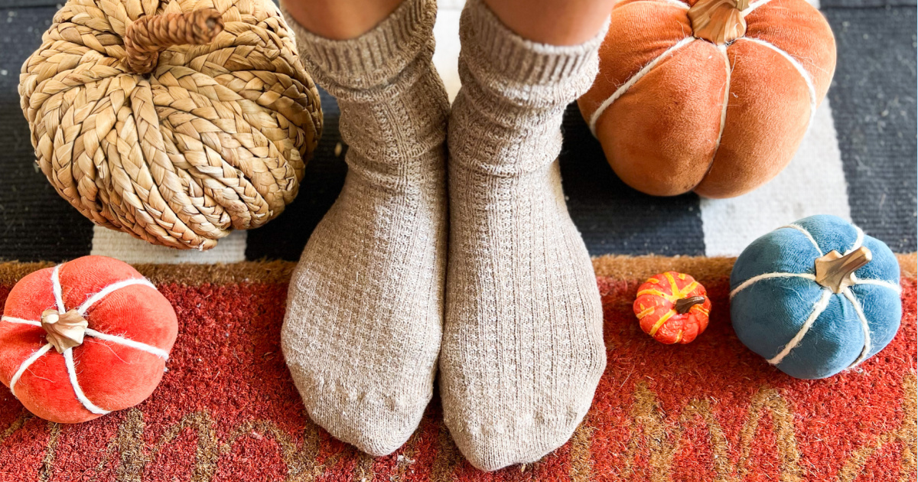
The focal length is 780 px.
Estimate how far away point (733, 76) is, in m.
0.486
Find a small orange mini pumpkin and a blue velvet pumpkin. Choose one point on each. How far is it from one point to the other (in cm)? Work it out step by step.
Small orange mini pumpkin: at (672, 307), depth ≈ 51.3 cm
Blue velvet pumpkin: at (816, 295), depth ≈ 47.1 cm
Offset across the image ≈ 7.6 cm
Depth offset = 51.3 − 47.1 = 4.2 cm
Straight-line distance = √(offset across the image² + depth offset²) = √(7.6² + 4.2²) = 8.7 cm
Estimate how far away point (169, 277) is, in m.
0.545
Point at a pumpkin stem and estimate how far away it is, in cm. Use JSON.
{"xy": [167, 35], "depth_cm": 40.1}
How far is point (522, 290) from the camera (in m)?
0.493
